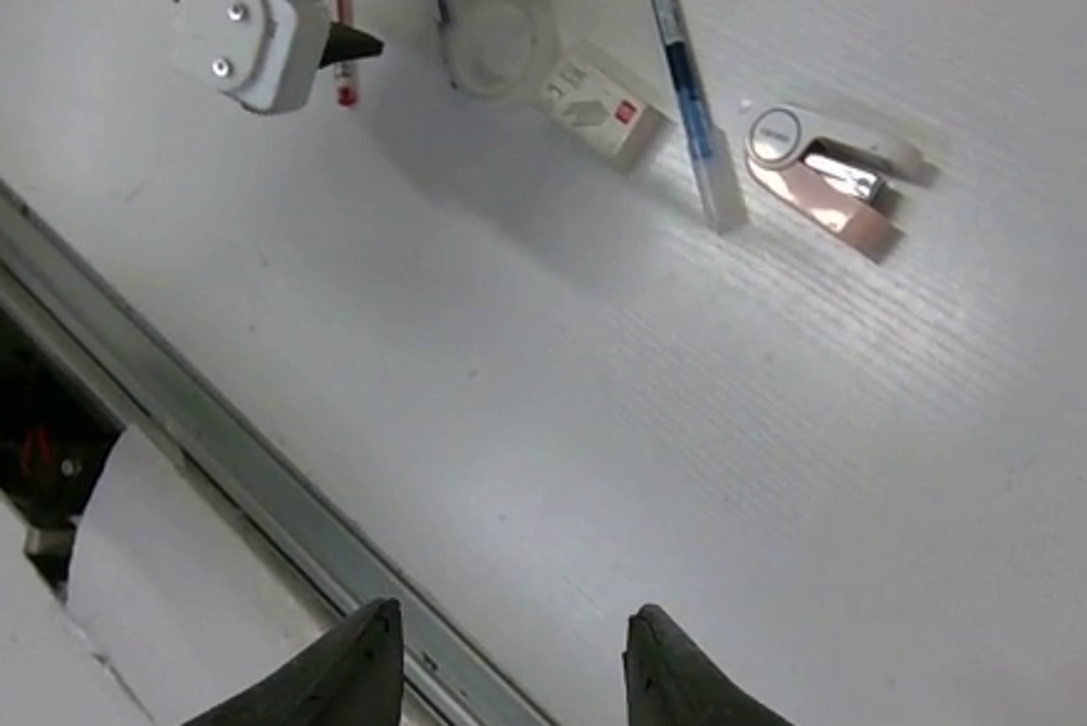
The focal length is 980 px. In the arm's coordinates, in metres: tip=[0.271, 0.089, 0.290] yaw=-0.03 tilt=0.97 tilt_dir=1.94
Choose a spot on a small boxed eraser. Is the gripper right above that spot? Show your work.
Small boxed eraser: at (595, 102)
Spot straight below the gripper: (883, 545)
Offset right in the image: about -0.120 m
Offset up in the image: about 0.194 m
Image right, in the arm's axes = (cos(yaw), sin(yaw)) = (cos(-0.03), sin(-0.03)) = (1.000, -0.030)
Image up, in the arm's axes = (-sin(yaw), cos(yaw)) = (0.030, 1.000)
Move = offset right * image right + offset up * image up = -0.120 * (1.000, -0.030) + 0.194 * (0.030, 1.000) = (-0.114, 0.198) m
Goal = tip + move = (0.271, 0.089) + (-0.114, 0.198) = (0.157, 0.287) m
Length of the move = sqrt((-0.114)^2 + 0.198^2) = 0.228 m
Lined up (within 0.02 m)? 0.228 >= 0.02, so no
